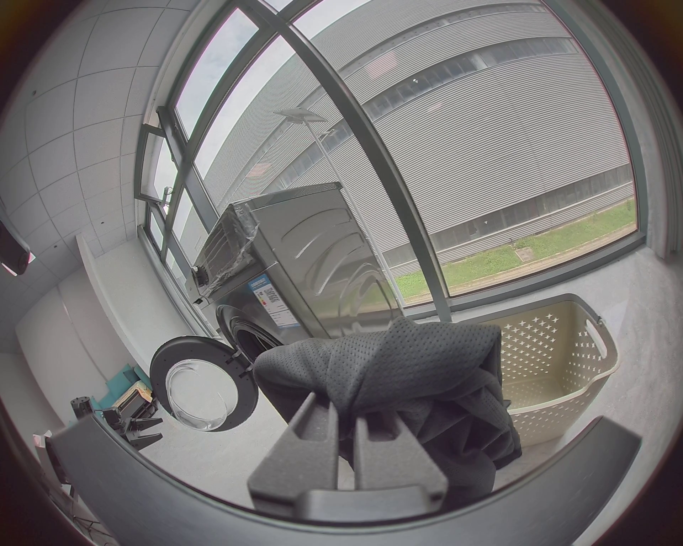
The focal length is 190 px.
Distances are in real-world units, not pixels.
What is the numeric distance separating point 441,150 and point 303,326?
904 mm

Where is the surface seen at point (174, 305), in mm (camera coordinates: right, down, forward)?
(-3305, 647, 2814)

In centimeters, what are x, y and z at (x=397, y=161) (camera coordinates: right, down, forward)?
(26.5, -53.0, 78.3)

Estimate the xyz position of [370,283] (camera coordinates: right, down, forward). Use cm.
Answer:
(8.1, 3.3, 52.5)

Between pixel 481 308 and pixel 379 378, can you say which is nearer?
pixel 379 378

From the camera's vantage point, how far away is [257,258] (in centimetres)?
27.6

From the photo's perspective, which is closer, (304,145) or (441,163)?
(441,163)

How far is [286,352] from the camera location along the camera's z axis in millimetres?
90

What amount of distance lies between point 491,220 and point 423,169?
0.412 meters

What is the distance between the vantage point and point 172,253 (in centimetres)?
217.2

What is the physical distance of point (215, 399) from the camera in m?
0.551

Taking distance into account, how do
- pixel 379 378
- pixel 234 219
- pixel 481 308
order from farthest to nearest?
pixel 481 308 > pixel 234 219 > pixel 379 378

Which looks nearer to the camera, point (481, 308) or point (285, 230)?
point (285, 230)

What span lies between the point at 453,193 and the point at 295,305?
86.2 cm

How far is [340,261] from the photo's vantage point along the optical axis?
1.448 feet

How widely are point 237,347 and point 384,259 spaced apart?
82.4cm

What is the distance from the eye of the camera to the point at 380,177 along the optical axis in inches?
27.94

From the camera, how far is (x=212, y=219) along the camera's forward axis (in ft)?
4.653

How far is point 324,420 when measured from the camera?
6.2 cm

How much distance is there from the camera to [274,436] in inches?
28.21

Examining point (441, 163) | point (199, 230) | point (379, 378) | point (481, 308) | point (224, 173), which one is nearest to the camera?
point (379, 378)

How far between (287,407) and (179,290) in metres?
4.203

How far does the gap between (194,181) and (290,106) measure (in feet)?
4.054
